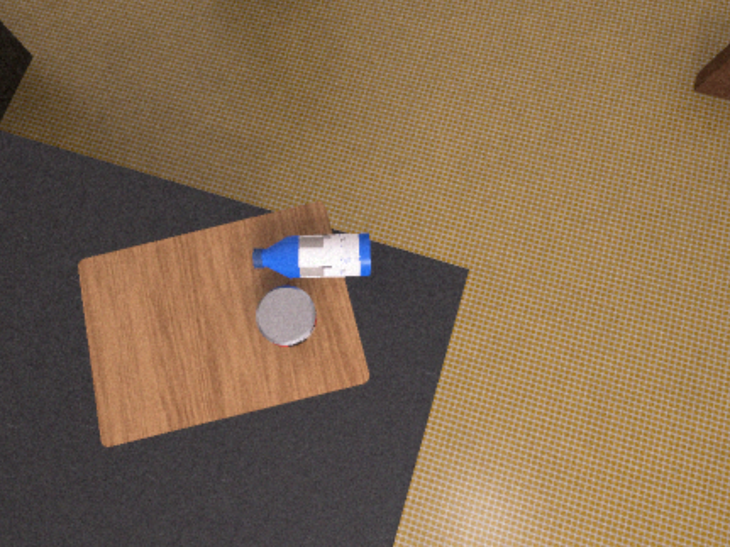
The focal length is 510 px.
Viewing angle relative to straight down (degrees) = 14
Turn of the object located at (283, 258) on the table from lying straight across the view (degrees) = 2
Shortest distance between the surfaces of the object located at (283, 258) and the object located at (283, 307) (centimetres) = 1
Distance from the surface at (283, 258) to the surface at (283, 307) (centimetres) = 7
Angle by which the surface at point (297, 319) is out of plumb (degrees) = 90
